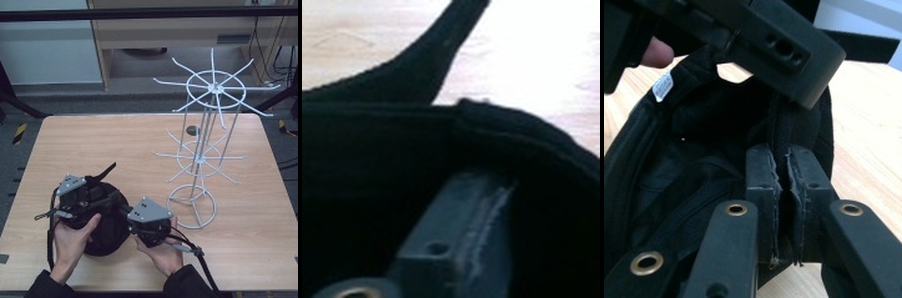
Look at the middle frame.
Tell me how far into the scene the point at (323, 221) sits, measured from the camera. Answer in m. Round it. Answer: roughly 0.12 meters
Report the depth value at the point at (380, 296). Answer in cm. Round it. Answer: roughly 7 centimeters
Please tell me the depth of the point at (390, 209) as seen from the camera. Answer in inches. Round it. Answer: roughly 4 inches
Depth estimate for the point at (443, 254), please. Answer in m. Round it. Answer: roughly 0.07 meters
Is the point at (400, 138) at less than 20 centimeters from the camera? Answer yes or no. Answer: yes
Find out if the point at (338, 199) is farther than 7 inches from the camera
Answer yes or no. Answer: no
